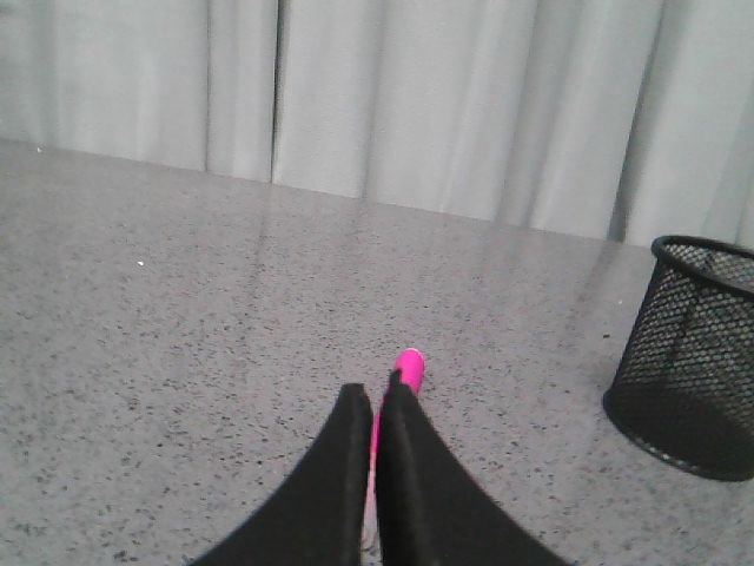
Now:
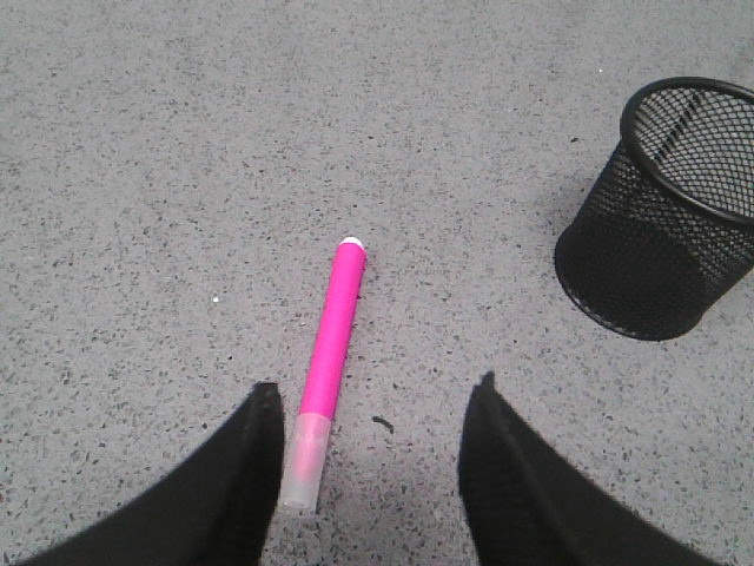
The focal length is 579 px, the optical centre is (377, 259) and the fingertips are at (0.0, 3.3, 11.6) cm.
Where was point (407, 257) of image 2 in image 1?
[461, 381]
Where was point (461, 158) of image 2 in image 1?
[506, 330]
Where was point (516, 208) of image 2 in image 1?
[561, 367]
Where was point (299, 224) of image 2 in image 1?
[362, 345]
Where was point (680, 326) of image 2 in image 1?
[739, 472]
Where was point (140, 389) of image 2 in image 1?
[201, 425]
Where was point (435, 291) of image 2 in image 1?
[490, 408]
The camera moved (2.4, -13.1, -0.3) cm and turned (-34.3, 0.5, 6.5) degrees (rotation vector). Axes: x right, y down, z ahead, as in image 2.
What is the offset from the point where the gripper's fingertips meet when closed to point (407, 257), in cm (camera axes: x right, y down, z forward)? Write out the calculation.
In image 1: (461, 381)
Lens distortion: small
Without the rotation = (461, 381) rotated by (34.3, -0.5, -6.5) degrees = (454, 10)
Parallax in y = 10 - 257 = -247 px
Pixels from centre = 10 - 259 = -249 px
Depth = (focal length * move down - pixels from centre * move ahead) / parallax = (579 * (-13.1) - (-249) * (-0.3)) / (-247) = (-7584.9 - 74.7) / (-247) = -7659.6 / (-247) = 31.0 cm
Right of the camera = (x - centre x) * depth / focal length = (407 - 377) * 31.0 / 579 = 1.6 cm
Down from the camera = (y - centre y) * depth / focal length = (257 - 259) * 31.0 / 579 = -0.1 cm
From the fingertips = (right, down, depth) - fingertips = (1.6, -0.1, 31.0) - (0.0, 3.3, 11.6) = (1.6, -3.4, 19.4) cm
Between the fingers? no
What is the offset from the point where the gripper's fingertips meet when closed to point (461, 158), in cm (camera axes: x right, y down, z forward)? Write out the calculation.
In image 1: (506, 330)
Lens distortion: small
Without the rotation = (506, 330) rotated by (34.3, -0.5, -6.5) degrees = (503, -57)
Parallax in y = -57 - 158 = -215 px
Pixels from centre = -57 - 259 = -316 px
Depth = (focal length * move down - pixels from centre * move ahead) / parallax = (579 * (-13.1) - (-316) * (-0.3)) / (-215) = (-7584.9 - 94.8) / (-215) = -7679.7 / (-215) = 35.7 cm
Right of the camera = (x - centre x) * depth / focal length = (461 - 377) * 35.7 / 579 = 5.2 cm
Down from the camera = (y - centre y) * depth / focal length = (158 - 259) * 35.7 / 579 = -6.2 cm
From the fingertips = (right, down, depth) - fingertips = (5.2, -6.2, 35.7) - (0.0, 3.3, 11.6) = (5.2, -9.5, 24.1) cm
Between the fingers? no
